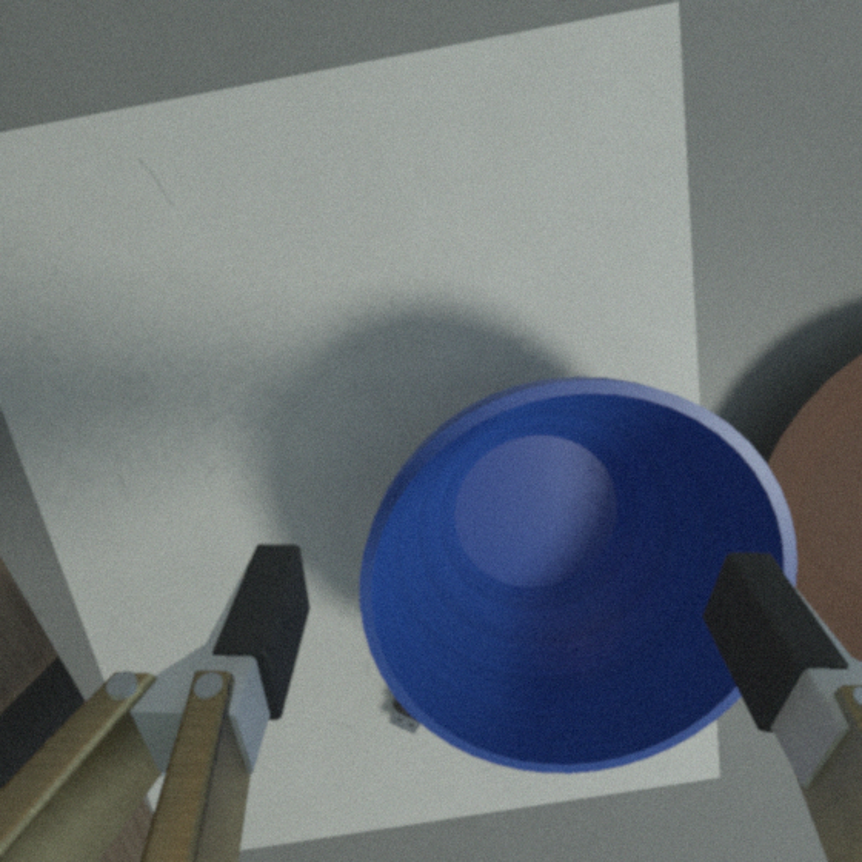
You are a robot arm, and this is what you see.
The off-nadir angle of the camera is 14°.
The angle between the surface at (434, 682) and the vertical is 11°.
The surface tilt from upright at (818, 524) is 90°.
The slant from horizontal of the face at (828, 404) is 33°.
